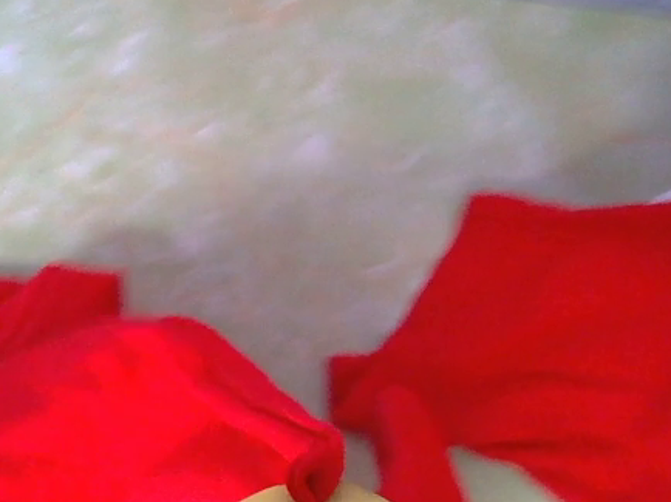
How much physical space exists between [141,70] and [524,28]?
21.8 centimetres

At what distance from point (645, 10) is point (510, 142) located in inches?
4.92

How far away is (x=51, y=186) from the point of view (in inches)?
12.23

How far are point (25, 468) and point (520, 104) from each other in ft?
0.965

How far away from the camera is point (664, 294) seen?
25.9 centimetres

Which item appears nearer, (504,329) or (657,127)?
(504,329)

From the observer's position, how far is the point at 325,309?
298 mm

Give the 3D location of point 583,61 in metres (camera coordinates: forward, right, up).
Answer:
(0.349, 0.138, 0.106)

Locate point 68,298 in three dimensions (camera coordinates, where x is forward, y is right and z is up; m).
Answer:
(0.275, -0.125, -0.022)

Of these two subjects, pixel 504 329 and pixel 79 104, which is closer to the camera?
pixel 504 329

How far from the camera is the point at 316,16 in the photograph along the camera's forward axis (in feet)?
1.149

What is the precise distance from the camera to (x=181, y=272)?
11.81 inches

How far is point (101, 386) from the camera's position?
0.591 ft

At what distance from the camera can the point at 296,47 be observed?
1.127 ft

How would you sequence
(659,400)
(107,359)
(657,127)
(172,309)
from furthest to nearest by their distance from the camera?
1. (657,127)
2. (172,309)
3. (659,400)
4. (107,359)

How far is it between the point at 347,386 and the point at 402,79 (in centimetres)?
17.2

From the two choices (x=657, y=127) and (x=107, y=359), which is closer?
(x=107, y=359)

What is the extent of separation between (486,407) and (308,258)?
0.363 ft

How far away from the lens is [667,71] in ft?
1.147

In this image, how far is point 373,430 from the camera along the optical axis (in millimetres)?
273

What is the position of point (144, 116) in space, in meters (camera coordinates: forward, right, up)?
(0.326, -0.104, 0.073)

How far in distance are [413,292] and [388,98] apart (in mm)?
110

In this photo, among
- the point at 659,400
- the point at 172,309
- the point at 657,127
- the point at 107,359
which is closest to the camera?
the point at 107,359
